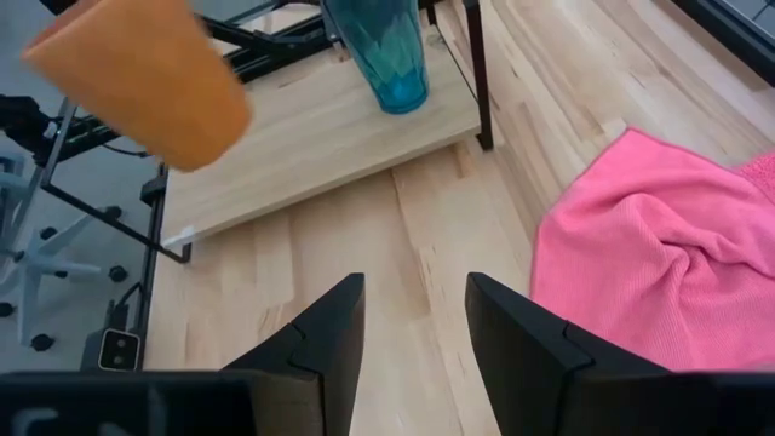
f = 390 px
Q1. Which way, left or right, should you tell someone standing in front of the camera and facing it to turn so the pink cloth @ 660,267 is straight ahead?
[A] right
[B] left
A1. [B] left

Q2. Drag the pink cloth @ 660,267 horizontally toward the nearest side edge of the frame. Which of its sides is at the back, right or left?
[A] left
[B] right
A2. [A] left

